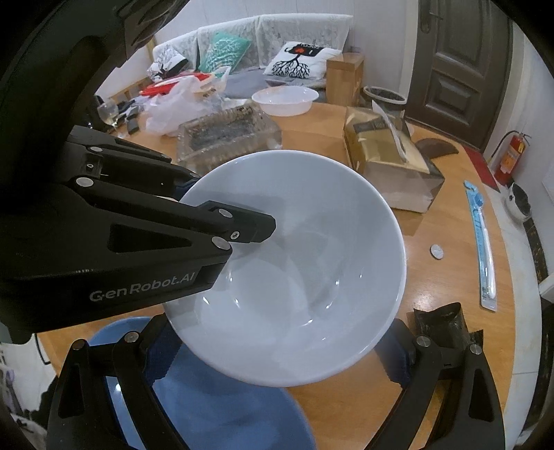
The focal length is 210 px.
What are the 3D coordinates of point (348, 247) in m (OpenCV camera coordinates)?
(0.043, 0.007, 0.123)

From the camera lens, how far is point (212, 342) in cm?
8.5

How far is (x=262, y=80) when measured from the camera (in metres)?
0.98

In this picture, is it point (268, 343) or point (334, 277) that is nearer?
point (268, 343)

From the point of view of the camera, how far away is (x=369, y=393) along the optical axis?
0.12m

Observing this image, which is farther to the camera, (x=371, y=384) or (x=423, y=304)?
(x=423, y=304)

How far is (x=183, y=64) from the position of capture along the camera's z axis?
1269mm

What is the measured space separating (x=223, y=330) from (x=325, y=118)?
16.42 inches

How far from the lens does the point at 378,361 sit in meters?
0.14

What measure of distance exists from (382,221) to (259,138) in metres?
0.22

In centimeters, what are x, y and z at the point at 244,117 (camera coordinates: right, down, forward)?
(-5.9, -22.1, 35.1)

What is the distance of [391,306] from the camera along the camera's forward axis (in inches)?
3.10

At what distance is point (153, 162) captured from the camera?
9.9 cm

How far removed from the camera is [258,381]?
68 millimetres

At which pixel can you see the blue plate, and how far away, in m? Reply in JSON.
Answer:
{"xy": [207, 397], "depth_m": 0.121}

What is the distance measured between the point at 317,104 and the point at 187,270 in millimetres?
497

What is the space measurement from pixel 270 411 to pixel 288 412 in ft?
0.06

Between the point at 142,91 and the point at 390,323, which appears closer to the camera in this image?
the point at 390,323
